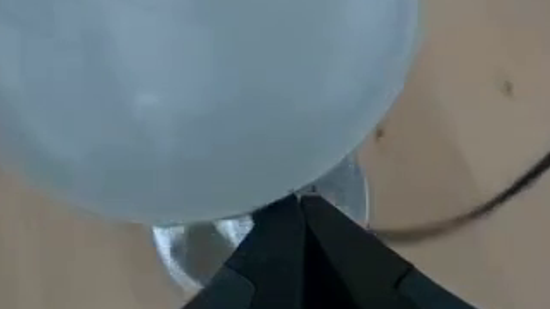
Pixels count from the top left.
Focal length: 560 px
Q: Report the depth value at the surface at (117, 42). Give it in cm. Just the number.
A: 11.0
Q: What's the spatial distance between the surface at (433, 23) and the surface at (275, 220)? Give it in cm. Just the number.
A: 24.6
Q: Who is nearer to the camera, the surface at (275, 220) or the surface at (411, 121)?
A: surface at (275, 220)
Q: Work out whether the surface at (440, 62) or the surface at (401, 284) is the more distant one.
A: surface at (440, 62)
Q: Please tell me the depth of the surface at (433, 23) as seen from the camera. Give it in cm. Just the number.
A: 30.8
